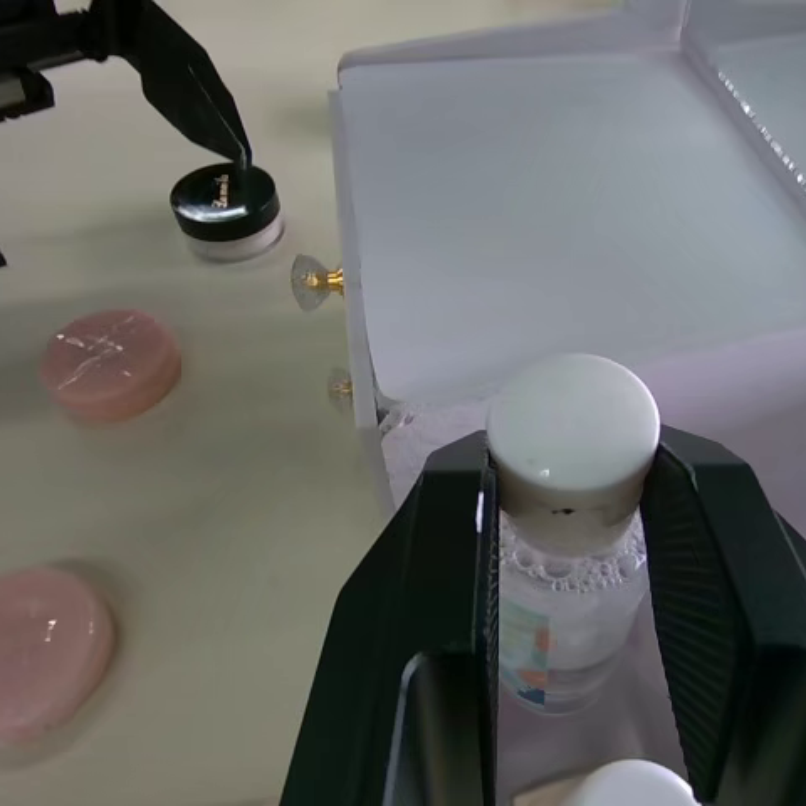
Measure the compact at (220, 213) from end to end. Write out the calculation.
True size ≈ 4.9 cm
Opposite edges: (178, 222), (277, 202)
Apparent size = √((277 − 178)² + (222 − 202)²) = 101 px
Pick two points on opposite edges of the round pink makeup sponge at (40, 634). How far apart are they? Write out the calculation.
True size ≈ 5.4 cm
Opposite edges: (40, 568), (40, 734)
Apparent size = 734 − 568 = 166 px
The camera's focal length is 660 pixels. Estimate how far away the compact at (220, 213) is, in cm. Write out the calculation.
Depth = focal length × true size / apparent size = 660 × 4.9 / 101 = 32.0 cm
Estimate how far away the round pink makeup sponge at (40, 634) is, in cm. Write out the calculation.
Depth = focal length × true size / apparent size = 660 × 5.4 / 166 = 21.5 cm
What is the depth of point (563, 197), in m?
0.19
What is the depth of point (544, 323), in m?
0.16
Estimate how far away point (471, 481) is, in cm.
8.1
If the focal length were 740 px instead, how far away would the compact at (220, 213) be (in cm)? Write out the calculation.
Depth = focal length × true size / apparent size = 740 × 4.9 / 101 = 35.9 cm
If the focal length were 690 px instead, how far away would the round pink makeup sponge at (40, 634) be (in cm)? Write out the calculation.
Depth = focal length × true size / apparent size = 690 × 5.4 / 166 = 22.4 cm
